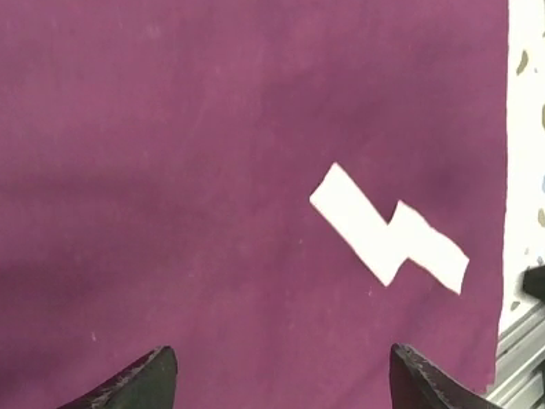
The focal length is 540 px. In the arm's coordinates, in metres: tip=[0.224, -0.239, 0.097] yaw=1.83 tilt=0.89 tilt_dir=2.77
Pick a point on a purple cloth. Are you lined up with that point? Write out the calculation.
Purple cloth: at (109, 114)
Where the gripper would land if lowered vertically: (165, 298)
Offset right in the image ≈ -0.020 m
Offset up in the image ≈ 0.070 m
Image right, in the arm's axes = (cos(yaw), sin(yaw)) = (cos(1.83), sin(1.83)) = (-0.256, 0.967)
Image up, in the arm's axes = (-sin(yaw), cos(yaw)) = (-0.967, -0.256)
Move = offset right * image right + offset up * image up = -0.020 * (-0.256, 0.967) + 0.070 * (-0.967, -0.256) = (-0.063, -0.037) m
Target = tip + move = (0.224, -0.239) + (-0.063, -0.037) = (0.161, -0.276) m
Length of the move = sqrt((-0.063)^2 + (-0.037)^2) = 0.073 m
Lined up (within 0.02 m)? 0.073 >= 0.02, so no
